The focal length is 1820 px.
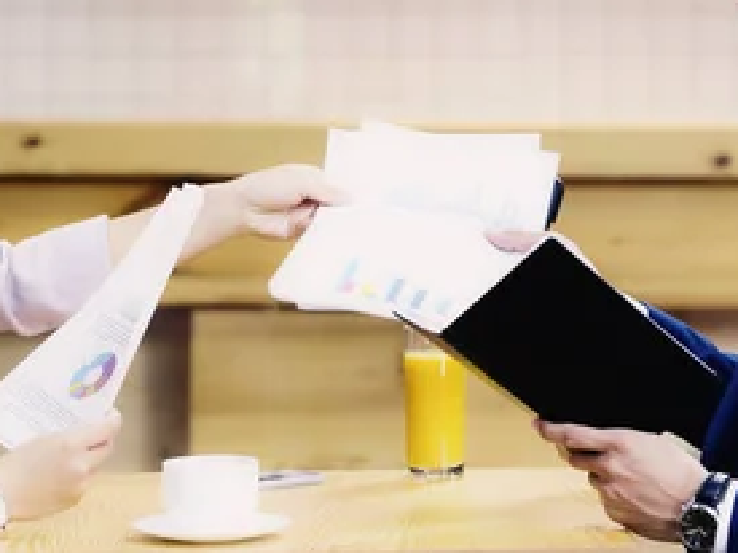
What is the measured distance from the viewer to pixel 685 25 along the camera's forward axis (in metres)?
4.99

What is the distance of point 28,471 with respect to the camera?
165cm

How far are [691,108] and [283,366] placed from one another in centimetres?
227

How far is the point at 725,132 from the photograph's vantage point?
305 cm

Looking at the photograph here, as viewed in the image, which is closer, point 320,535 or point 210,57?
point 320,535

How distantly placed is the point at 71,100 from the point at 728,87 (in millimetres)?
1813

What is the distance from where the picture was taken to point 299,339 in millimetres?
3098

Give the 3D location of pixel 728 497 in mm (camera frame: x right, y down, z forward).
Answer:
(299, 184, 1528)

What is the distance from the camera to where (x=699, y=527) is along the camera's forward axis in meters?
1.54

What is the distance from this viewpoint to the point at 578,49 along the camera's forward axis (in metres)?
5.01

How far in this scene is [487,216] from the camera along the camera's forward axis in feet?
6.08

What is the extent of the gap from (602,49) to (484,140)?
126 inches

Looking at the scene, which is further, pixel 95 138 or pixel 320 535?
pixel 95 138

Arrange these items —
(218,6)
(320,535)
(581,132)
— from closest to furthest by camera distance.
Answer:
(320,535)
(581,132)
(218,6)

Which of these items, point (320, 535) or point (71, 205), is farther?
point (71, 205)

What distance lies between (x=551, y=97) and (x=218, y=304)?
7.06ft

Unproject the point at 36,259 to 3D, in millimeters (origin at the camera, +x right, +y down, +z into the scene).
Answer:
(-394, -21, 2156)

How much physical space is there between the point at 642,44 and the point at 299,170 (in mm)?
3026

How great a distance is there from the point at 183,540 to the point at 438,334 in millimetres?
291

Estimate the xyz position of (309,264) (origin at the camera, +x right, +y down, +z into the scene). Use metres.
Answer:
(-0.06, -0.01, 1.80)

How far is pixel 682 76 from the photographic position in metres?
5.01

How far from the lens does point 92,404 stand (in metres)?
1.70

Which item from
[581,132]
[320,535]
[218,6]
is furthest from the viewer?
[218,6]
